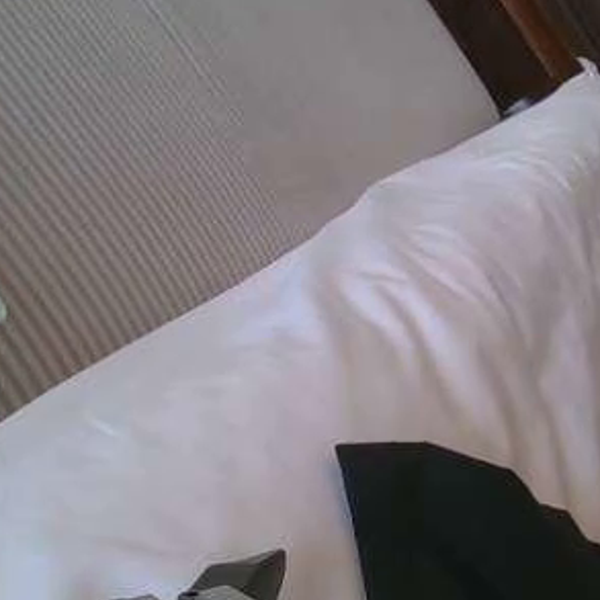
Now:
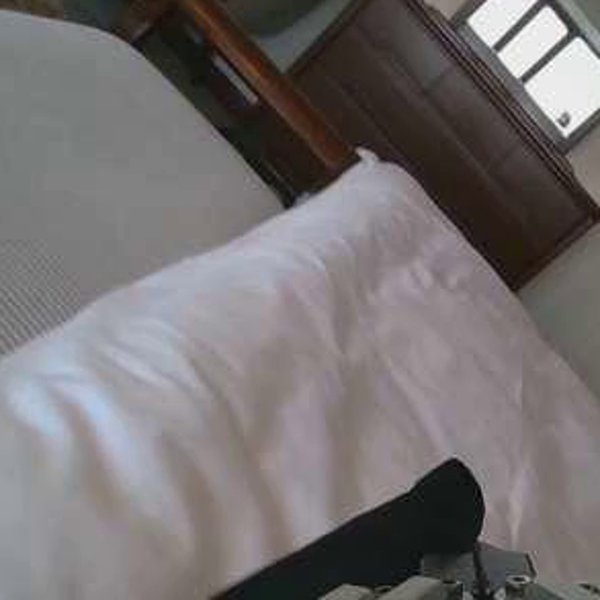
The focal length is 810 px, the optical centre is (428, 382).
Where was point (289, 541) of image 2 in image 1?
[567, 464]
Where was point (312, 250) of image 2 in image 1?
[554, 166]
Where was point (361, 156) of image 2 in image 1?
[582, 66]
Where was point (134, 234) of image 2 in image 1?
[377, 127]
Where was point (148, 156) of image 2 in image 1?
[388, 47]
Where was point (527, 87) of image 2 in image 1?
out of view
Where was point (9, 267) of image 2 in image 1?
[281, 150]
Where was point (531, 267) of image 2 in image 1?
out of view
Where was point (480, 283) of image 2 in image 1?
out of view
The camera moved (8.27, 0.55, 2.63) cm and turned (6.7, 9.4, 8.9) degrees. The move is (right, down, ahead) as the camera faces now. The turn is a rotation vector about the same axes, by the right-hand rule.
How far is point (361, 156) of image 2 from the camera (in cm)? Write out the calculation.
Same point in image 1: (582, 66)
Lens distortion: small
Without the rotation = (582, 66) rotated by (-6.7, -9.4, -8.9) degrees = (404, 165)
Disparity in x = 404 − 361 = 43 px
Pixels from centre = 404 − 428 = -24 px
Depth = (focal length × move right − pixels from centre × move ahead) ÷ disparity = (810 × 8.27 − (-24) × 2.63) ÷ 43 = (6698.7 − (-63.12)) ÷ 43 = 6761.82 ÷ 43 = 157.3 cm
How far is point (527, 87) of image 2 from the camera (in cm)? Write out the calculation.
Same point in image 1: out of view, so can't triangulate
Estimated depth ≈ 324.0 cm
